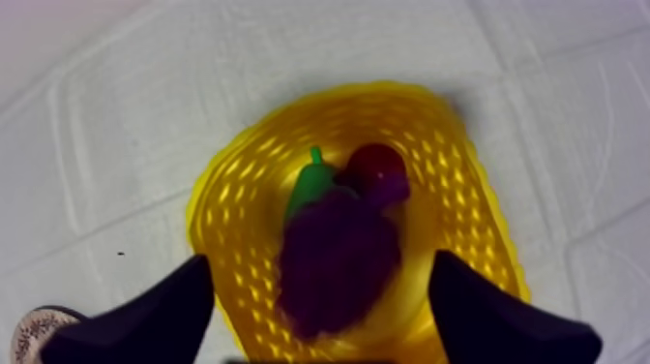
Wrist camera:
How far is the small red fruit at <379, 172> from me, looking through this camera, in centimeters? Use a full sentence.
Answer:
Relative to the camera, the small red fruit at <379, 172> sits at a depth of 27.5 centimeters.
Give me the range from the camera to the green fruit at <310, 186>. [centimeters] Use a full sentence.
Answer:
In camera coordinates, the green fruit at <310, 186> has a depth of 27.5 centimeters.
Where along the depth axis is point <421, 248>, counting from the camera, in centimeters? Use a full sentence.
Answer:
The estimated depth of point <421, 248> from the camera is 29.7 centimeters.
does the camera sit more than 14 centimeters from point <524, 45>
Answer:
Yes.
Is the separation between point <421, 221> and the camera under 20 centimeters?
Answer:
No.
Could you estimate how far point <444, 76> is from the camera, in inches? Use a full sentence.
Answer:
Seen from the camera, point <444, 76> lies at a depth of 12.3 inches.
